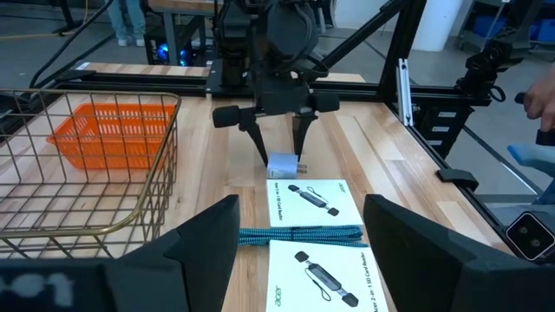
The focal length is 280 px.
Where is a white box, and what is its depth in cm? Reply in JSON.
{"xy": [309, 203], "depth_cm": 37.0}
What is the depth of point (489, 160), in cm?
211.4
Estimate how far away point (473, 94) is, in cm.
69.4
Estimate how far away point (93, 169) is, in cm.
41.0
